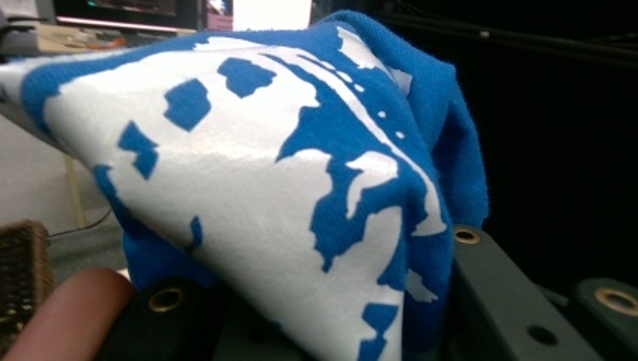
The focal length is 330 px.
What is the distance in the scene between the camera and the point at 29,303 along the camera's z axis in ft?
1.059
